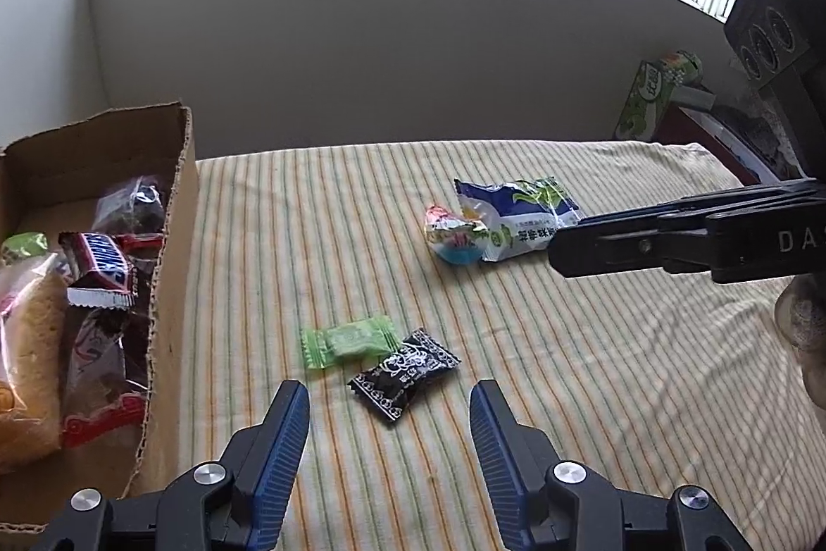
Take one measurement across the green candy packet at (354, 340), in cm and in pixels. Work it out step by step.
Real span ≈ 4.7 cm
Edge pixels: (302, 351), (395, 333)
Span in the image = sqrt((395 - 302)^2 + (351 - 333)^2) = 95 px
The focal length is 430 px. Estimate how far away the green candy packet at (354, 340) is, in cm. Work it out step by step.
Depth = focal length * real span / span in the image = 430 * 4.7 / 95 = 21.3 cm
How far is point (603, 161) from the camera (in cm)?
37.6
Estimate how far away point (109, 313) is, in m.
0.157
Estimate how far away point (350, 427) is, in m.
0.184
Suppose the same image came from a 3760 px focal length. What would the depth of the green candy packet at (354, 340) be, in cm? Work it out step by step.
Depth = focal length * real span / span in the image = 3760 * 4.7 / 95 = 186.0 cm
